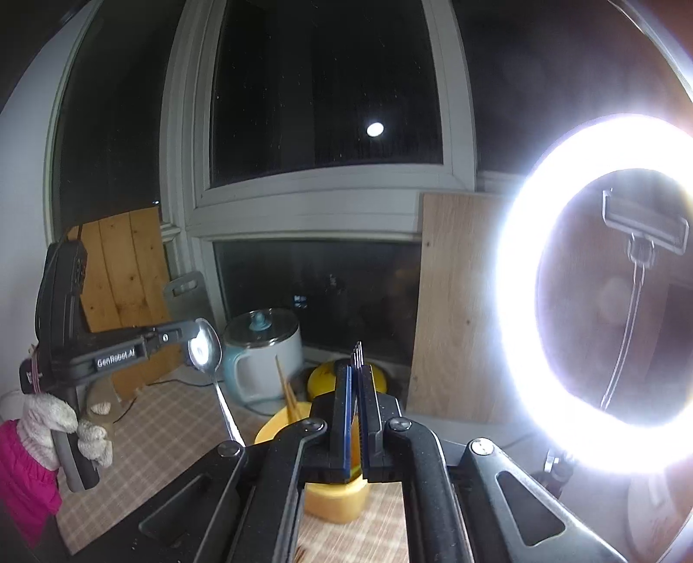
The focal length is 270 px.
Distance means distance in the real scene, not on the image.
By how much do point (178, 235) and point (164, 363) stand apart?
36.6 centimetres

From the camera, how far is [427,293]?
1.420ft

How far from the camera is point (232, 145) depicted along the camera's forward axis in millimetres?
547

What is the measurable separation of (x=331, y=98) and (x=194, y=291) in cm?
62.8

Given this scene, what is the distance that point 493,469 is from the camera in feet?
0.179

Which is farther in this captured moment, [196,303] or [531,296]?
[196,303]

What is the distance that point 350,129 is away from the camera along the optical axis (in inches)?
17.39

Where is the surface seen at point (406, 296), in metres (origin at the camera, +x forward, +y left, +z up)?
(0.558, -0.123, 0.011)

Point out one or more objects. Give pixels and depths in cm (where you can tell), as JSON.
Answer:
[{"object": "fork", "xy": [358, 353]}, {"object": "yellow utensil holder", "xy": [333, 497], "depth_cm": 22.9}, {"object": "bright ring light", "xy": [607, 285]}, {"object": "spoon", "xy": [205, 346], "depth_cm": 24.1}]

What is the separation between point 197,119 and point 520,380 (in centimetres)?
87.6

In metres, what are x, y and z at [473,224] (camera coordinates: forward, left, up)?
(0.376, -0.196, 0.122)

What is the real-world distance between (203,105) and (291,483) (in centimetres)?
83.5

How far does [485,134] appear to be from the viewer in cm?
36.6

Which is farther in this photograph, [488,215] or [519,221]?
[488,215]

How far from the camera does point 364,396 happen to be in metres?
0.096

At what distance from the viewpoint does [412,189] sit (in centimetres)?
41.7

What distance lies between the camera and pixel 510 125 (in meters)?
0.339

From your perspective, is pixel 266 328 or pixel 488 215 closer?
pixel 488 215
